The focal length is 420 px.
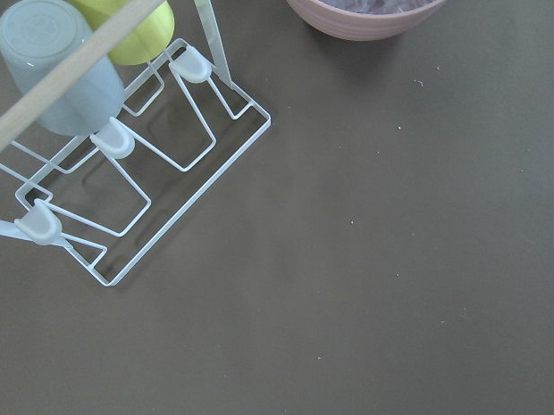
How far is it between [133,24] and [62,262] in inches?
9.97

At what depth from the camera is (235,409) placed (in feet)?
1.243

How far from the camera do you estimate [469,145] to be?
42.1 cm

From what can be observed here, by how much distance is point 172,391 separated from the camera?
1.253 ft

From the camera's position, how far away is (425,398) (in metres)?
0.380

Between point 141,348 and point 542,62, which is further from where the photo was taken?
point 542,62

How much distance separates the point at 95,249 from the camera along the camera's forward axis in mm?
404

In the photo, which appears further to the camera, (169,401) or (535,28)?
(535,28)

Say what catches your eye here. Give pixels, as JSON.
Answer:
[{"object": "wire rack", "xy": [119, 173]}]

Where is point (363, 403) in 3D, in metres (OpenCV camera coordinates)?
(0.079, 0.180, 0.379)

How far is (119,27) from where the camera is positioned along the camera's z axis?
0.813ft

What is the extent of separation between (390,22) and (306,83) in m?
0.104

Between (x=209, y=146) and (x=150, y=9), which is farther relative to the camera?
(x=209, y=146)

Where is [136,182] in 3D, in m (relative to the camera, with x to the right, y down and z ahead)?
(-0.140, -0.025, 0.415)

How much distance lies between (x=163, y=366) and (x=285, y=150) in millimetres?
237

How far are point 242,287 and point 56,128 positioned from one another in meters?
0.209

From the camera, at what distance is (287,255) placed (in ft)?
1.321

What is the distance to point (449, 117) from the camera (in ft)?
1.400
